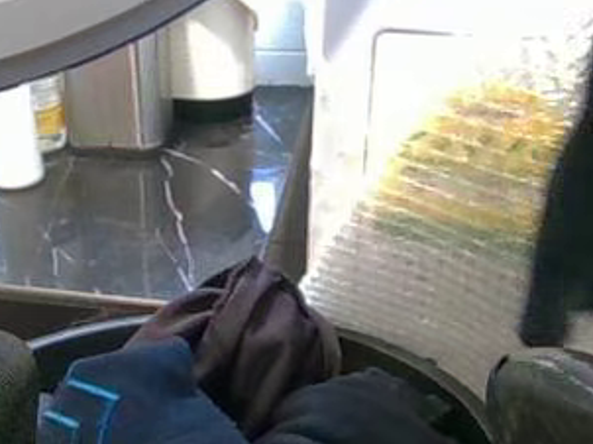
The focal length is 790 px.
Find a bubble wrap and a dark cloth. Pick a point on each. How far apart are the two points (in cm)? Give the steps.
Bubble wrap: at (425, 270), depth: about 35.6 cm
Dark cloth: at (262, 344), depth: about 35.0 cm
Offset across the image: about 8.1 cm
Depth offset = 35.6 - 35.0 = 0.6 cm
Total distance = sqrt(offset across the image^2 + depth offset^2) = sqrt(8.1^2 + 0.6^2) = 8.1 cm
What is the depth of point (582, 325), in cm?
34.2
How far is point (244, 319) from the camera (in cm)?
35.2
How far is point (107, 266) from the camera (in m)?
0.61
